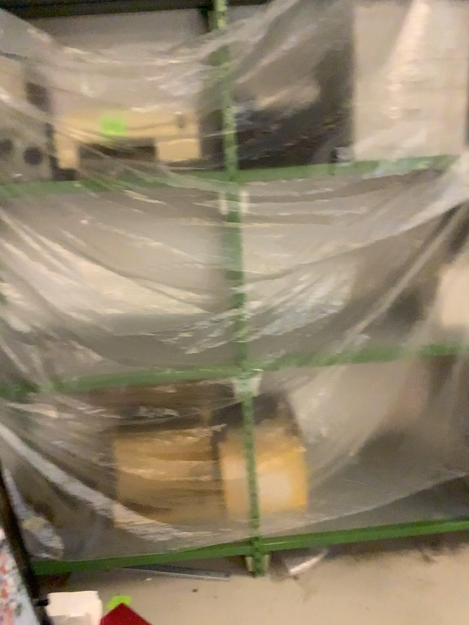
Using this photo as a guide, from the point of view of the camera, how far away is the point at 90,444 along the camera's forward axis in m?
1.80

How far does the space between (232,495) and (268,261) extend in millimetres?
922

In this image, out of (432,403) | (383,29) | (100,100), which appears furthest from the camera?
(432,403)

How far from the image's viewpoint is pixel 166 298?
1.70 m

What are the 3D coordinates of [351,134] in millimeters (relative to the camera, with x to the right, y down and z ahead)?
(384, -556, 1684)

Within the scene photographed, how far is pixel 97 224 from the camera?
159cm

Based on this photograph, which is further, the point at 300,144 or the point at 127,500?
the point at 127,500

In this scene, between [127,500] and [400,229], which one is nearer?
[400,229]

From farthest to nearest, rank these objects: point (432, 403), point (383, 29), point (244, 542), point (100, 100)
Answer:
point (244, 542) → point (432, 403) → point (383, 29) → point (100, 100)

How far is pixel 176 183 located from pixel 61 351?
2.26 ft

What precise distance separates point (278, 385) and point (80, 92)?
112cm

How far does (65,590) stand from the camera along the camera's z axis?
202 cm

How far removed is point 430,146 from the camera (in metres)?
1.72

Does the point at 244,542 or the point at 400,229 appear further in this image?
the point at 244,542

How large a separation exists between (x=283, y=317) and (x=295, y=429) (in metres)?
0.39

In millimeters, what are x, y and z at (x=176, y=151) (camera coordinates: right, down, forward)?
(-180, -482, 1621)

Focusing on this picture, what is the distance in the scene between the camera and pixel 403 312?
1.75m

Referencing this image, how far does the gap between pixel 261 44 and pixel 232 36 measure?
9cm

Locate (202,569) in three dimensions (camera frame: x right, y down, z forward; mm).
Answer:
(-123, 1056, 2080)

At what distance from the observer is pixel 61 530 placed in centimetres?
199

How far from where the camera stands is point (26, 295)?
166cm

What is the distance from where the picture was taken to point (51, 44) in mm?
1450

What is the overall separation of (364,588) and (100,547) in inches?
40.6
